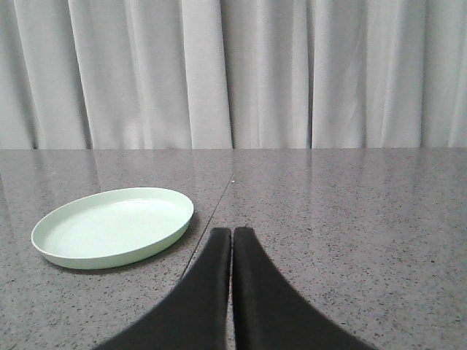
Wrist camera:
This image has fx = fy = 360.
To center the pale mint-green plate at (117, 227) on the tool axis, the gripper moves 14cm left and 17cm down.
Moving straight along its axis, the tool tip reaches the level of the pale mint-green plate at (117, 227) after 29cm.
